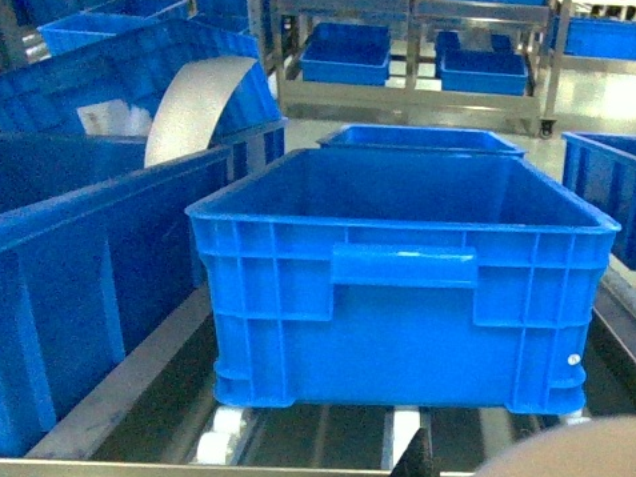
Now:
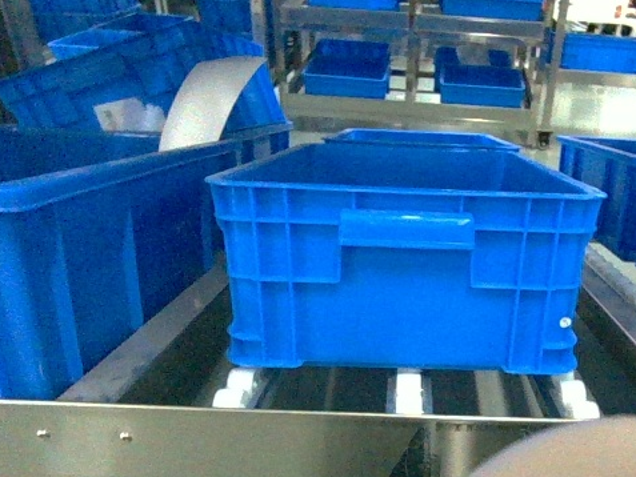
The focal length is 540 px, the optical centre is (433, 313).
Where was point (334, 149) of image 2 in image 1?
[329, 156]
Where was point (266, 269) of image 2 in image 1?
[252, 306]
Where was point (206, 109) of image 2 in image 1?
[193, 117]
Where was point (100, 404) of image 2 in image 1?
[73, 461]
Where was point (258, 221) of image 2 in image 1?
[243, 257]
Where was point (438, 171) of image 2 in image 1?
[438, 176]
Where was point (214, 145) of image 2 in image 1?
[201, 156]
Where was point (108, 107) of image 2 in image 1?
[92, 109]
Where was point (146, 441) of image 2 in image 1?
out of view
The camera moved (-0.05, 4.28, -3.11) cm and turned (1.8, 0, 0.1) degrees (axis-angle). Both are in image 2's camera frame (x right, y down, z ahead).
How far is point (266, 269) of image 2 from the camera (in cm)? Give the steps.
In image 1: (252, 306)
Lens distortion: small
Without the rotation = (252, 306) rotated by (-1.8, 0, -0.1) degrees = (252, 323)
Parallax in y = 323 - 269 = 54 px
Pixels from centre = 323 - 313 = 10 px
Depth = (focal length × move down - pixels from centre × move ahead) / parallax = (540 × 4.28 - 10 × (-3.11)) / 54 = (2311.2 - (-31.1)) / 54 = 2342.3 / 54 = 43.4 cm
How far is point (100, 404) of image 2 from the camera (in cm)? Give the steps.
In image 1: (73, 461)
Lens distortion: small
Without the rotation = (73, 461) rotated by (-1.8, 0, -0.1) degrees = (70, 480)
Parallax in y = 480 - 404 = 76 px
Pixels from centre = 480 - 313 = 167 px
Depth = (focal length × move down - pixels from centre × move ahead) / parallax = (540 × 4.28 - 167 × (-3.11)) / 76 = (2311.2 - (-519.37)) / 76 = 2830.57 / 76 = 37.2 cm
